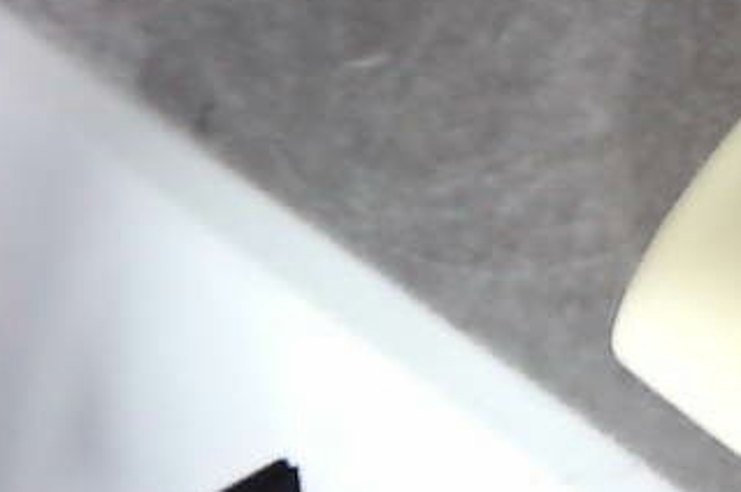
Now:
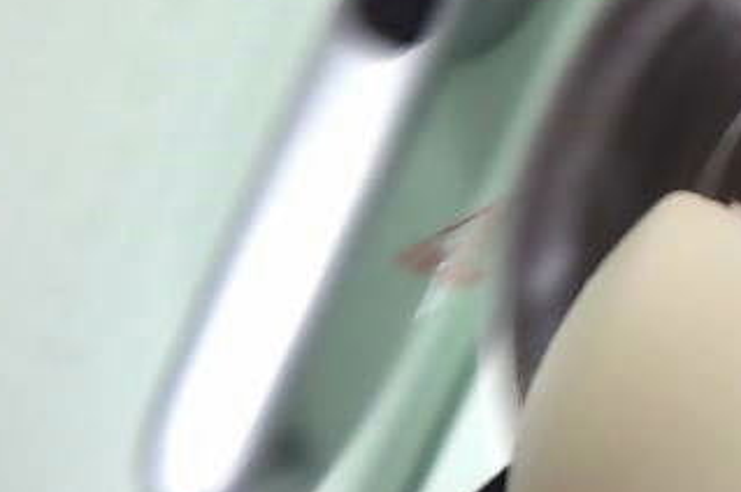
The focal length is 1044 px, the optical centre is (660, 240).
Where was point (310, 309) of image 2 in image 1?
out of view
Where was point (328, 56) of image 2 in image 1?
out of view
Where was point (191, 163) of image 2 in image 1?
out of view
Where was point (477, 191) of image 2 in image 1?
out of view
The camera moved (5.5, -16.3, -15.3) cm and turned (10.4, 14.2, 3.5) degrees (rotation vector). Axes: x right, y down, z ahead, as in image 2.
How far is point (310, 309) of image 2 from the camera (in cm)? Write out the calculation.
Match in image 1: out of view, so can't triangulate
Depth ≈ 18.8 cm
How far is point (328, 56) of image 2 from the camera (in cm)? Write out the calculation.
Match in image 1: out of view, so can't triangulate
Depth ≈ 17.8 cm
